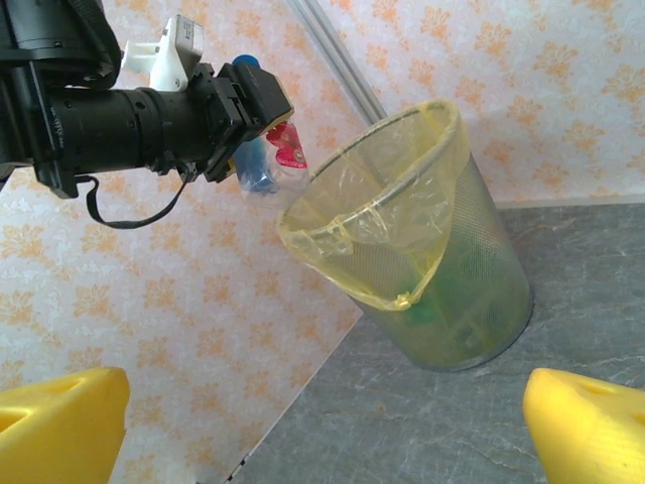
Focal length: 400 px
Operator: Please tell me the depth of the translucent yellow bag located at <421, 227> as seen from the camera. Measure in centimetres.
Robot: 37.8 centimetres.
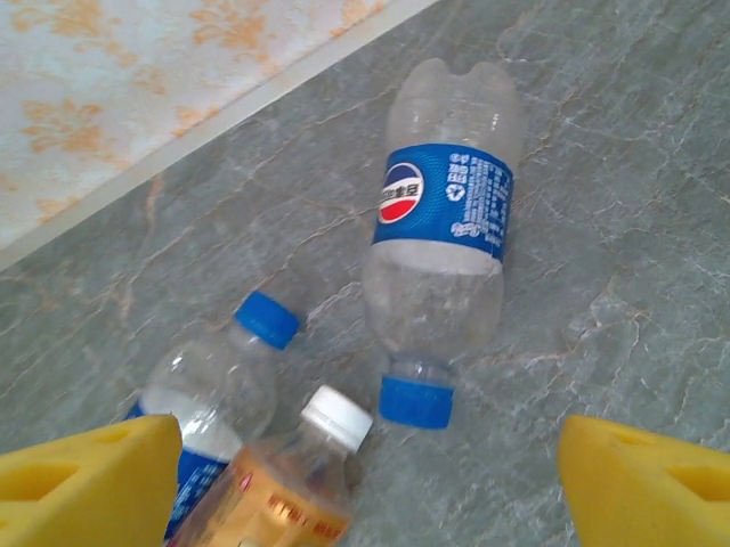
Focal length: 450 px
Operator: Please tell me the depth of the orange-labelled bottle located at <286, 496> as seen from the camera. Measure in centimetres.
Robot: 17.0 centimetres.
